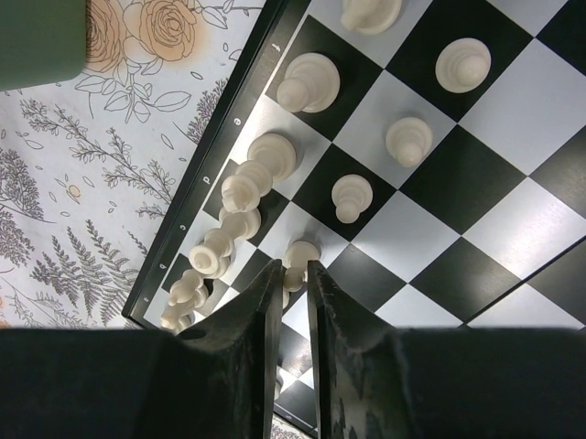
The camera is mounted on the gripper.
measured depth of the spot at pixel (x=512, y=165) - 125 millimetres
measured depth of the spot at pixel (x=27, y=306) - 280 millimetres
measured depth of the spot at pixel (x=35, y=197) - 221 millimetres
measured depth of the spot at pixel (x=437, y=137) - 128 millimetres
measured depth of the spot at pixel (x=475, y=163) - 128 millimetres
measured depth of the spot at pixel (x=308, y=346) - 193 millimetres
